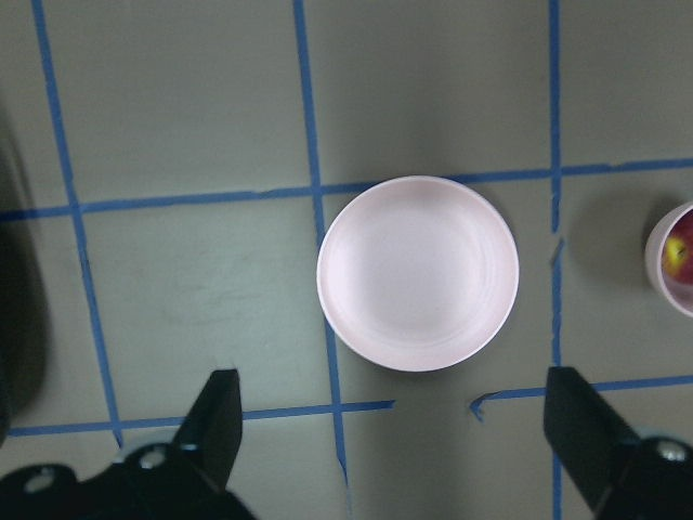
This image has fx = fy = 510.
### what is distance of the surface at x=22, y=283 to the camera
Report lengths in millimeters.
514 mm

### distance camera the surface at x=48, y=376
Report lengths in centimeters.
53.4 cm

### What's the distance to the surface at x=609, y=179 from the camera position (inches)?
20.1 in

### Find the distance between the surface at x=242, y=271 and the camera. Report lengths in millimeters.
518 mm

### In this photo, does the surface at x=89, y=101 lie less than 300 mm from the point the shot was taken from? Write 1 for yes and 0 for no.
0

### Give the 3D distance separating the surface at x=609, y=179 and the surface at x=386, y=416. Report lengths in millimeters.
339 mm

